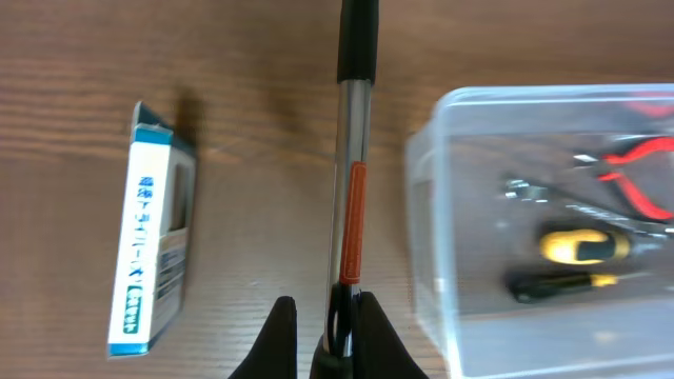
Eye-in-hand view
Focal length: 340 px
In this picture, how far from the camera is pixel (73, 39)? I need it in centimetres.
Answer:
That's 27.5 cm.
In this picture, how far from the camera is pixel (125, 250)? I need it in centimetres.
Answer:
That's 19.8 cm.
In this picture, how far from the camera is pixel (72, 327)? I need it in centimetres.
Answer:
That's 26.2 cm.
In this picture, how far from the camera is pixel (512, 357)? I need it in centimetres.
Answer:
That's 30.2 cm.
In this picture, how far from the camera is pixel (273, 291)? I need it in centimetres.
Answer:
That's 28.1 cm.
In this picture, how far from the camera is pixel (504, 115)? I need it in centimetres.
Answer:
That's 24.5 cm.
